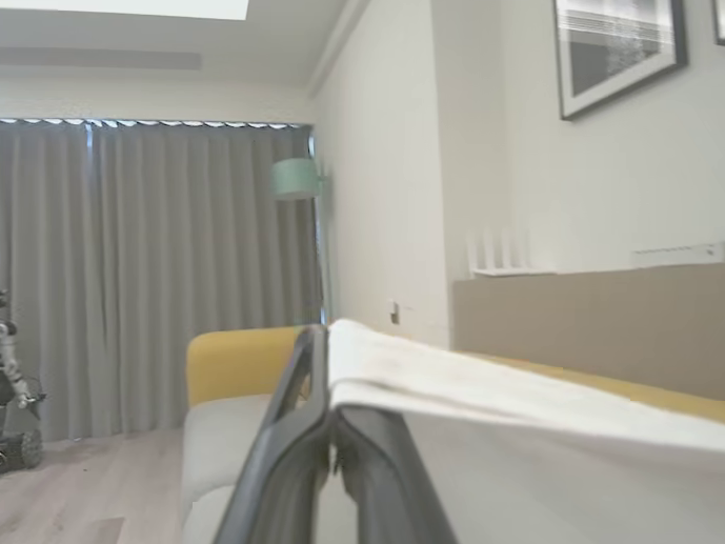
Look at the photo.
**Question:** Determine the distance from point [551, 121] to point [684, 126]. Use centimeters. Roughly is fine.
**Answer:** 50 cm

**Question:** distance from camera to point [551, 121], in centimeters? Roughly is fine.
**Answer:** Estimated at 171 cm.

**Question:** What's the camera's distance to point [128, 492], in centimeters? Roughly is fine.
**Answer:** Approximately 221 cm.

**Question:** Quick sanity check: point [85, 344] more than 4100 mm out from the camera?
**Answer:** No

